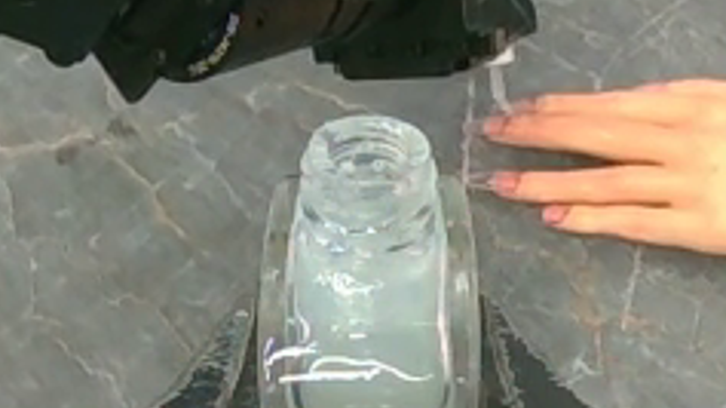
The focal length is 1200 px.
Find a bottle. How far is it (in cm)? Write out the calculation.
Position in the image: (369, 314)
Endpoints: (261, 354), (476, 354)
Size in pixels = 476 - 261 = 215 px
Real size ≈ 2.0 cm
Distance from the camera = focal length · real size / size in pixels = 1200 · 2.0 / 215 = 11.2 cm
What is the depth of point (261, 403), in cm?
11.6
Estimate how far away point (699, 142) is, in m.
0.479
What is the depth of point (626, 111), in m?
0.501
